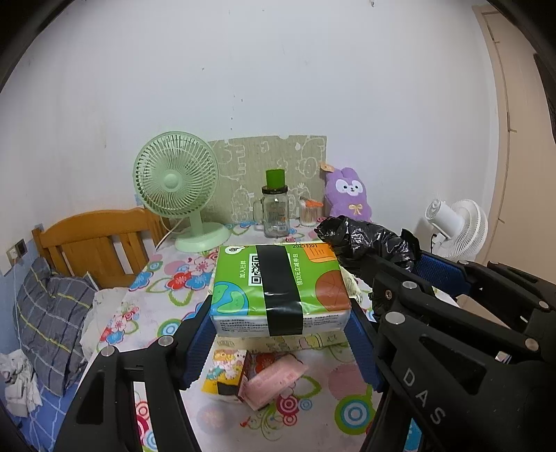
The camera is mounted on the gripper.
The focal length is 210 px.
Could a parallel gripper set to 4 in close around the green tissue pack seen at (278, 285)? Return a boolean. True
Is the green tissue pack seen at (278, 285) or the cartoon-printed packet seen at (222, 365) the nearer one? The green tissue pack.
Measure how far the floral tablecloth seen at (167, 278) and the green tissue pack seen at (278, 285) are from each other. 43.6 cm.
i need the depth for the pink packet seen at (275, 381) 23.2 cm.
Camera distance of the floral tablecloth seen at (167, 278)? 45.0 cm.
